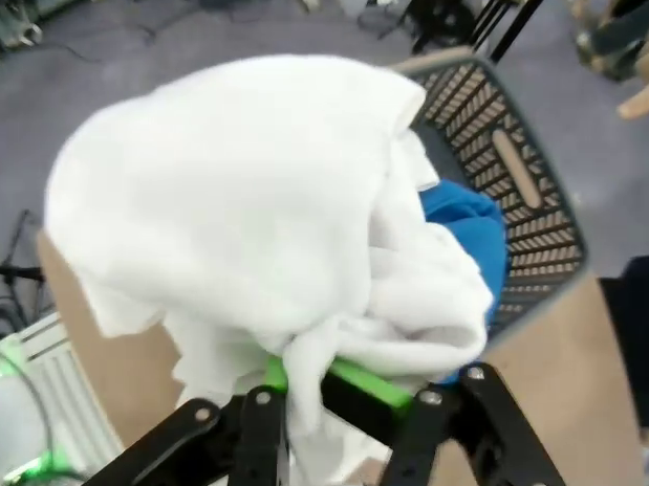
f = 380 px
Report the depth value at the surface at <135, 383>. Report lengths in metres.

Seen from the camera, the surface at <135, 383> lies at a depth of 0.328 metres.

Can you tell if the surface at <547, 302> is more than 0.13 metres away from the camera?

yes

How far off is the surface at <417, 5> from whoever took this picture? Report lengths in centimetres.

The range from the camera to the surface at <417, 5> is 151.6 centimetres.

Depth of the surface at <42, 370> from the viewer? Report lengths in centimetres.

The camera sees the surface at <42, 370> at a depth of 43.2 centimetres.

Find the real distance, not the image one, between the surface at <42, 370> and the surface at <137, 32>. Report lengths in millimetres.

From the surface at <42, 370> to the surface at <137, 32> it is 1468 millimetres.

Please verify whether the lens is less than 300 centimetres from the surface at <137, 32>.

yes

